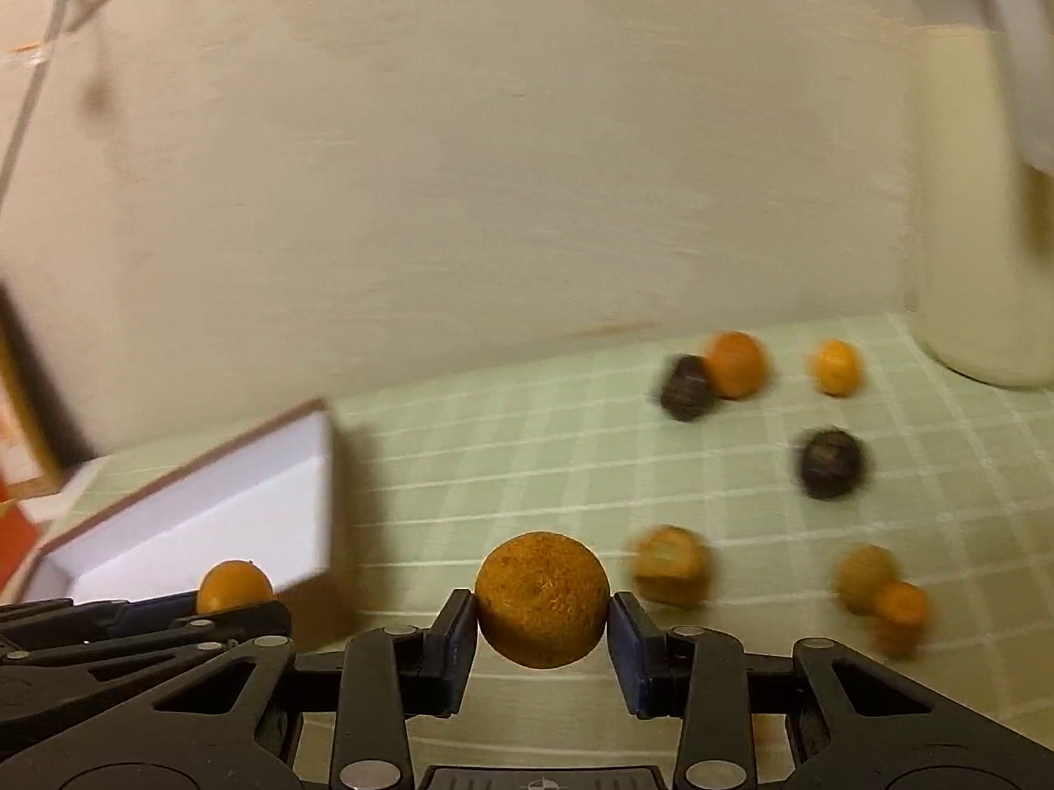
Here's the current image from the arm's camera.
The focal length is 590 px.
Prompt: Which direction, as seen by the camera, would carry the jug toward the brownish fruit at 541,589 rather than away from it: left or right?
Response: left

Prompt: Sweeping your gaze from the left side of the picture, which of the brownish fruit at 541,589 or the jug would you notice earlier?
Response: the brownish fruit

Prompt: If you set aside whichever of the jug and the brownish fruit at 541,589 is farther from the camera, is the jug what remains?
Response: no

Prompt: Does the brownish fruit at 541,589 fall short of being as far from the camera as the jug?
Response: yes

